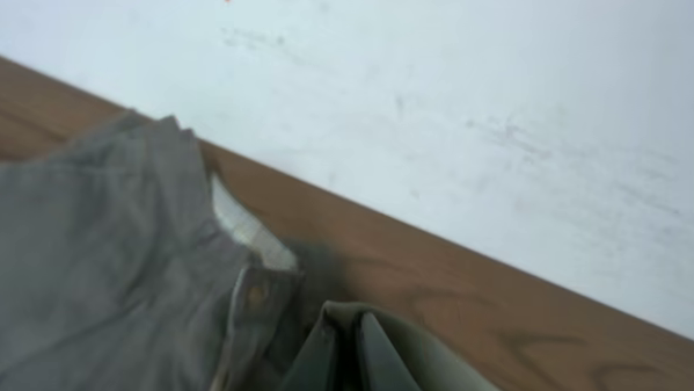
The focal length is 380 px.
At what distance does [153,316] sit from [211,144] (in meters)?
0.232

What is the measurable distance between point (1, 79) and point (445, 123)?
0.473 meters

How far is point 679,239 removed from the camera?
1.187ft

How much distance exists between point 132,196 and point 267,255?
4.28 inches

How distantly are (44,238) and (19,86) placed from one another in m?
0.279

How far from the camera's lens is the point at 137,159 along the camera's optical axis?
293 mm

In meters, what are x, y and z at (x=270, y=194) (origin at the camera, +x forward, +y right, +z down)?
(0.410, -0.083, -0.001)

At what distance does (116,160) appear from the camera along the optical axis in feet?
0.939

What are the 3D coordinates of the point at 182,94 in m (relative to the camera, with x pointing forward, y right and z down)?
(0.410, -0.179, -0.110)

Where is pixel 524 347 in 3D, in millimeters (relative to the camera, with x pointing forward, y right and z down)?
(366, 175, 150)

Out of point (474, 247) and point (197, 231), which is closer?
point (197, 231)

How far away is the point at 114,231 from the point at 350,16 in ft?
0.817

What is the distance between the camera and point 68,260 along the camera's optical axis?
24.0 centimetres

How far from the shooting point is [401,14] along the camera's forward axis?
0.308m

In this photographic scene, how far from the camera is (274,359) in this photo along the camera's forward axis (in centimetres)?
26.8

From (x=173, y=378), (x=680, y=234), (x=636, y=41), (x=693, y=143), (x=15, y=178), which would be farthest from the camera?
(x=680, y=234)

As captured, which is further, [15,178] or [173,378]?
[15,178]

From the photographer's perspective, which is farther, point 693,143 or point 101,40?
point 101,40

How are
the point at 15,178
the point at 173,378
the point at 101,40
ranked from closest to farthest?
1. the point at 173,378
2. the point at 15,178
3. the point at 101,40

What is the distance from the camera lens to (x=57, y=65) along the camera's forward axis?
0.429 metres

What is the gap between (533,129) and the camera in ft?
1.103

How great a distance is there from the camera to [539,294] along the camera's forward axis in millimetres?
424

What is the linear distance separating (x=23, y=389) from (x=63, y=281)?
2.38 inches
